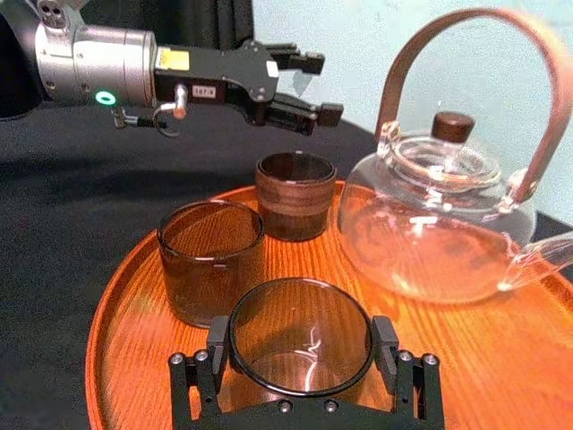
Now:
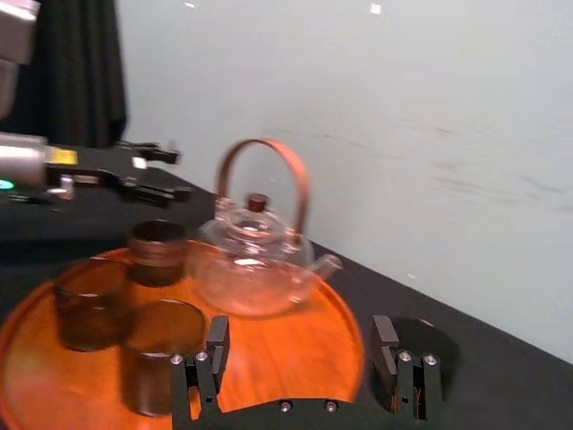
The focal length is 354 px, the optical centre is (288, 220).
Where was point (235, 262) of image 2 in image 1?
[406, 218]
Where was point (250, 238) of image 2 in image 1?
[432, 183]
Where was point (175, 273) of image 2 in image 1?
[315, 225]
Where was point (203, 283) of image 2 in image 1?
[355, 244]
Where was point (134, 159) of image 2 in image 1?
[266, 66]
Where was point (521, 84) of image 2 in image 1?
out of view
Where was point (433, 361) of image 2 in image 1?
on the gripper
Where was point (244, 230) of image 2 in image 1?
[425, 170]
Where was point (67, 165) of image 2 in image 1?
[177, 71]
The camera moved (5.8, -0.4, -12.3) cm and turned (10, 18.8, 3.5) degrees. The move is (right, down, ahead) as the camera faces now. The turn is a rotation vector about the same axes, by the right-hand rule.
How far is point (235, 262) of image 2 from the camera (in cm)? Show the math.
Same point in image 1: (406, 218)
Lens distortion: small
With the camera's turn undone = (406, 218) rotated by (-10, -18.8, -3.5) degrees = (288, 276)
Shift in x = 288 - 235 = 53 px
Pixels from centre = 288 - 288 = 0 px
Depth = (focal length * move right - pixels from centre * move ahead) / shift = (354 * 5.8 - 0 * (-12.3)) / 53 = (2053.2 - 0) / 53 = 2053.2 / 53 = 38.7 cm
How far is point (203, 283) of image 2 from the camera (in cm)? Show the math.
Same point in image 1: (355, 244)
Lens distortion: small
With the camera's turn undone = (355, 244) rotated by (-10, -18.8, -3.5) degrees = (241, 307)
Shift in x = 241 - 203 = 38 px
Pixels from centre = 241 - 288 = -47 px
Depth = (focal length * move right - pixels from centre * move ahead) / shift = (354 * 5.8 - (-47) * (-12.3)) / 38 = (2053.2 - 578.1) / 38 = 1475.1 / 38 = 38.8 cm
